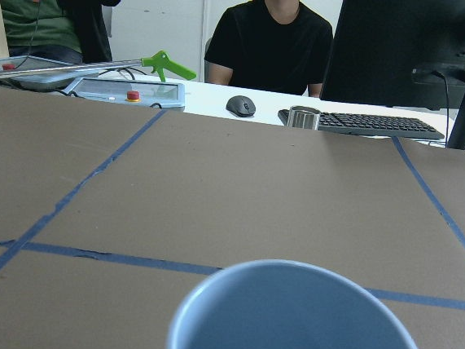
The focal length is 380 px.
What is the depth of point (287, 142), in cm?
58.4
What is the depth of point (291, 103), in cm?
119.2
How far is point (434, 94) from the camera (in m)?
0.743
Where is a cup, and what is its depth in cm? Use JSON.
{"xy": [268, 325], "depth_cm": 16.1}
